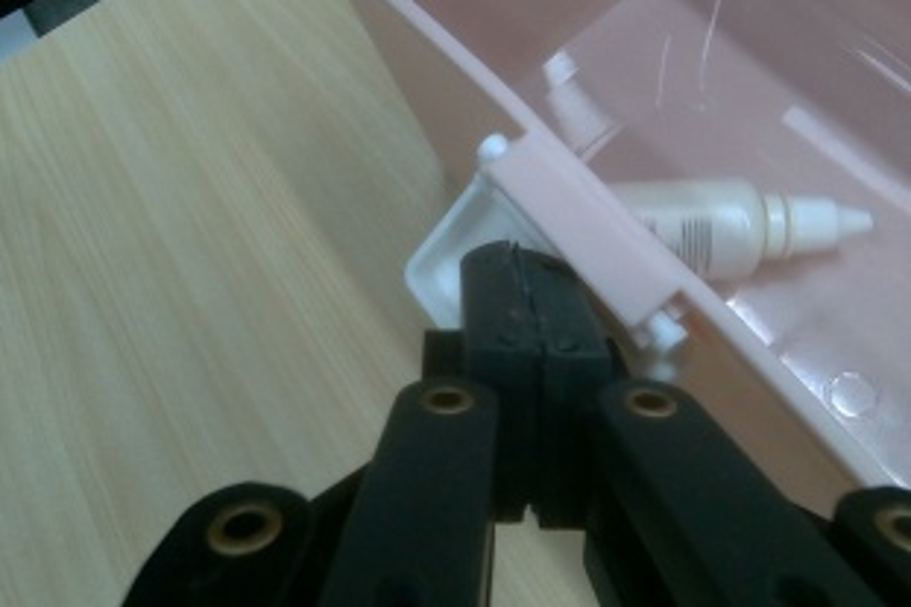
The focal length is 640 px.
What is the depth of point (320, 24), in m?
0.28
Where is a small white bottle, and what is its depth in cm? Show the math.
Position in the image: (727, 227)
Opposite edges: (741, 182), (744, 273)
Apparent size = √((744 − 741)² + (273 − 182)²) = 91 px
Physical size ≈ 3.0 cm
Depth = focal length × physical size / apparent size = 640 × 3.0 / 91 = 21.1 cm
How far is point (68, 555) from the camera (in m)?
0.21
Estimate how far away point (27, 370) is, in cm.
23.5
